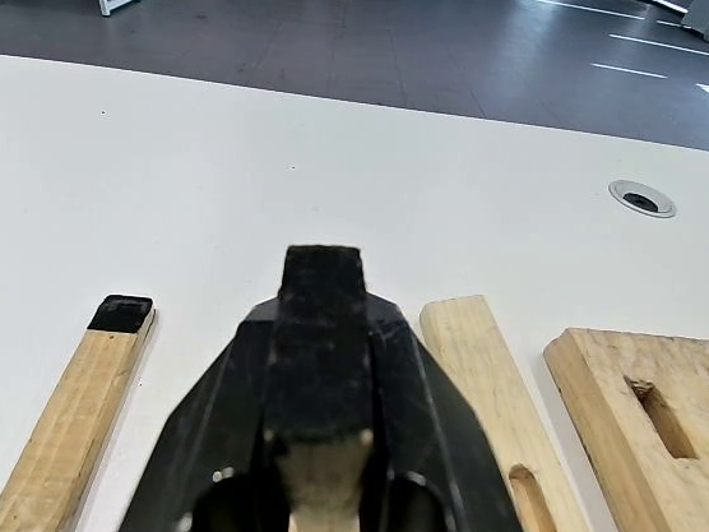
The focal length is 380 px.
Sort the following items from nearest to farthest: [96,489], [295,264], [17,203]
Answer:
[295,264] → [96,489] → [17,203]

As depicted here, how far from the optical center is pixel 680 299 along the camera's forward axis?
285 mm

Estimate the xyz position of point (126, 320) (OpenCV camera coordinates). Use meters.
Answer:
(-0.115, 0.028, 0.190)

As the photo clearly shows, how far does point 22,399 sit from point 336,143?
312mm

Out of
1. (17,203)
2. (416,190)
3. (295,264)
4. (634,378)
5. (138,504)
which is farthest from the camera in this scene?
(416,190)

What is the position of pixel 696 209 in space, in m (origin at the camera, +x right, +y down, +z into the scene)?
(0.321, -0.052, 0.382)

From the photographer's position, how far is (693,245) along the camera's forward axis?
0.34 m

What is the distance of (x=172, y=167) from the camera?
0.32 meters

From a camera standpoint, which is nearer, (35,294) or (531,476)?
(531,476)

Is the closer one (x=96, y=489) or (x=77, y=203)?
(x=96, y=489)

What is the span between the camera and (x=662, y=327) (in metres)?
0.26

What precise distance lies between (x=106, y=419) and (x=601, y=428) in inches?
8.71

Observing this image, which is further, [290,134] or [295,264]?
[290,134]

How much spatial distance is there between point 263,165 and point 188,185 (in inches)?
2.66

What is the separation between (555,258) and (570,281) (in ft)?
0.08

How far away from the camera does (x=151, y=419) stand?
0.17 meters

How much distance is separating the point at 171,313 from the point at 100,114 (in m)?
0.26

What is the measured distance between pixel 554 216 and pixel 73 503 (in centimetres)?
36.7

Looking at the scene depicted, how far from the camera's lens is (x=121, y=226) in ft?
0.84

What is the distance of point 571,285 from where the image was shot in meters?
0.28

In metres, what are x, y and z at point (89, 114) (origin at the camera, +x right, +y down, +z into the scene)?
(-0.248, -0.142, 0.359)

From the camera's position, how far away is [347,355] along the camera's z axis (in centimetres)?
5.9

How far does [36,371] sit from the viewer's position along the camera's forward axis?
0.18 meters
